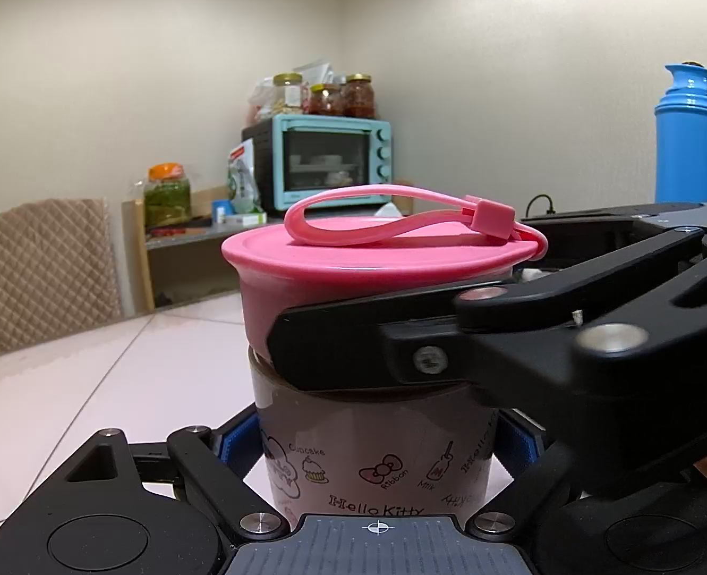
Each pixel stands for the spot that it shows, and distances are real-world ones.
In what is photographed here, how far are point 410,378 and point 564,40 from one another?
3.537 ft

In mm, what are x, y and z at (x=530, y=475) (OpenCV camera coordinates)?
(37, 39, 71)

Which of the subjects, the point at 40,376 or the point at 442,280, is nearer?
the point at 442,280

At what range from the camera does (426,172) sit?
1197 mm

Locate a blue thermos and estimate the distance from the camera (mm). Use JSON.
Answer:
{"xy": [686, 135], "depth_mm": 311}

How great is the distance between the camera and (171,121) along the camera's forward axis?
107.6cm

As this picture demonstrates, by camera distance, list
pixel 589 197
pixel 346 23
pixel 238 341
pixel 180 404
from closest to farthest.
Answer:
pixel 180 404
pixel 238 341
pixel 589 197
pixel 346 23

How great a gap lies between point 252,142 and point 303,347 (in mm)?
1124

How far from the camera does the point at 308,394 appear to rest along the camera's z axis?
0.270ft

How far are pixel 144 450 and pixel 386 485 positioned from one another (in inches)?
2.43

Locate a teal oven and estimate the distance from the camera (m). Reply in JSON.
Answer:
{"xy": [332, 159], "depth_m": 1.182}

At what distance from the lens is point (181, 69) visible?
1056 mm

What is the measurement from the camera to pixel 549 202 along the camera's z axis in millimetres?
905

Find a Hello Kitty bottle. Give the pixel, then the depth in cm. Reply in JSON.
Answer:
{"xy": [376, 455], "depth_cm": 8.2}

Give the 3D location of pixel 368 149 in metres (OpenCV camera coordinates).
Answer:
(0.044, -0.446, 1.231)

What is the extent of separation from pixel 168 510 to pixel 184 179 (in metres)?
1.134

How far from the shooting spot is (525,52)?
85.6cm

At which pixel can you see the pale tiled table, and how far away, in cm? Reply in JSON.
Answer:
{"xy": [126, 363], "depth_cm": 34.0}

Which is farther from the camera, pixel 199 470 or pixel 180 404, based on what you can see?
pixel 180 404

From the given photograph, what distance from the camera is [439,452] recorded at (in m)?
0.084

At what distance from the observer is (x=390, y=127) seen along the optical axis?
48.51 inches
